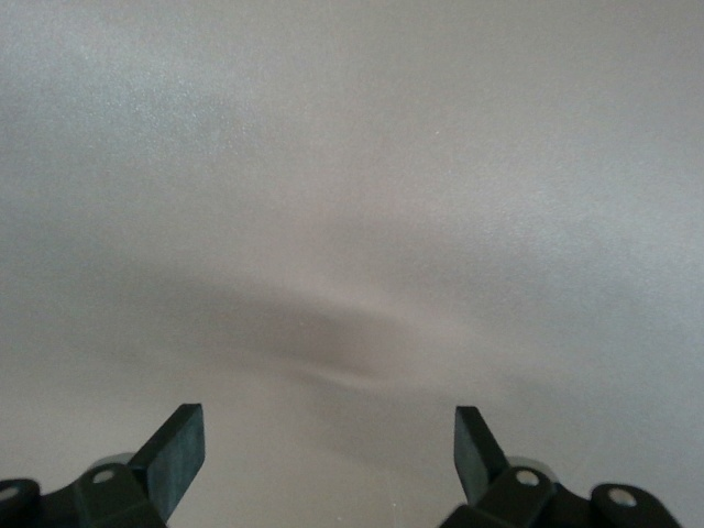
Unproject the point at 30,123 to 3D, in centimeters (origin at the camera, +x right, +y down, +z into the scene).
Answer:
(-13.6, -6.1, 17.7)

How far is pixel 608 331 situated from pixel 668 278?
3.4cm

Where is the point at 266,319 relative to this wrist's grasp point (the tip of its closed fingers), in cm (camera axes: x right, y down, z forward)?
(-3.0, -3.9, 2.9)

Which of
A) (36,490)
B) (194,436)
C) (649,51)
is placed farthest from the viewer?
(649,51)

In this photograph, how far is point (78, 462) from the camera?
0.690 ft

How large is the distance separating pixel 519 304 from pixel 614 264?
0.146 feet

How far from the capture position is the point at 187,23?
169 millimetres

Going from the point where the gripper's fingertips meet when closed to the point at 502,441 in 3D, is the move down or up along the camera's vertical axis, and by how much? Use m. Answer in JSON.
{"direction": "down", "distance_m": 0.021}

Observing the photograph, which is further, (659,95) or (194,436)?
(659,95)

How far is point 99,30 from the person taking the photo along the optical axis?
170 mm

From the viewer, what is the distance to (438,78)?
17.2 cm

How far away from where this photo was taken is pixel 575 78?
172 millimetres

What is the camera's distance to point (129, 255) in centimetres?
18.8

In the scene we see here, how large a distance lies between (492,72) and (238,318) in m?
0.151

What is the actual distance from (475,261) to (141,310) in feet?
0.500

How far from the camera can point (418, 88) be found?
0.567 feet

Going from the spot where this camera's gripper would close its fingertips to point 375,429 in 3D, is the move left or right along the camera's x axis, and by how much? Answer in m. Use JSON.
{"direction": "right", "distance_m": 0.020}

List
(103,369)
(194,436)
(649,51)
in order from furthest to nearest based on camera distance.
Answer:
(103,369), (649,51), (194,436)

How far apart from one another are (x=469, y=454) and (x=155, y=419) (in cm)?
15.2

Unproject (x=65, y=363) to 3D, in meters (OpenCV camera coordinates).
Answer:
(-0.137, 0.045, 0.199)

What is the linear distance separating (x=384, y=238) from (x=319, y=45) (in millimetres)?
82

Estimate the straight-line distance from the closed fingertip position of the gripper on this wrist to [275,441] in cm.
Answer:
5.5

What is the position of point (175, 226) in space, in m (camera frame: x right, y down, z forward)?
(-0.079, -0.019, 0.185)

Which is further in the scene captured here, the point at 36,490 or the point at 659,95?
the point at 659,95

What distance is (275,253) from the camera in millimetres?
187

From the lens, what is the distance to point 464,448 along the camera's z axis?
138mm
